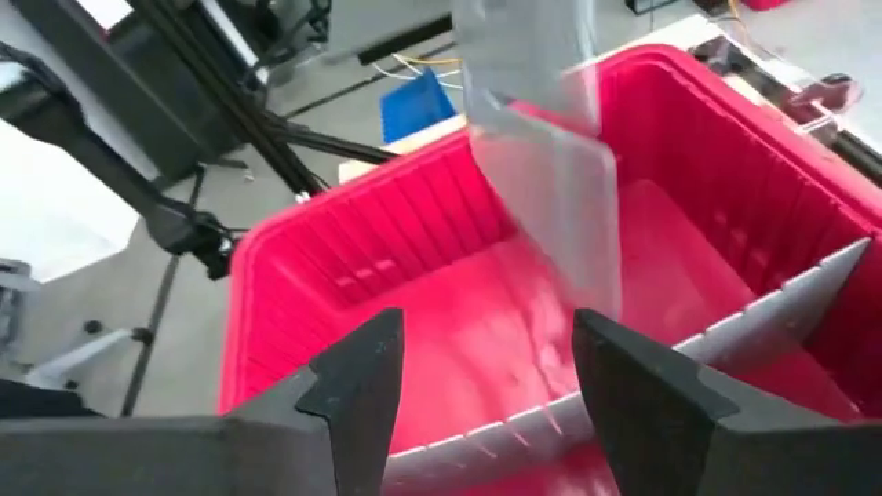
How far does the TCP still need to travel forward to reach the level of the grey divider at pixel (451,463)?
0.193m.

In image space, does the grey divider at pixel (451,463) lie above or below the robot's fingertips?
Below.

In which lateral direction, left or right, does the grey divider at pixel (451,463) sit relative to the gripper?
Left.

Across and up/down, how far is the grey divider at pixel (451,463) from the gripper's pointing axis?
0.010m to the left, then 0.247m down.

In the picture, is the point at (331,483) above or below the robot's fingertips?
Below.

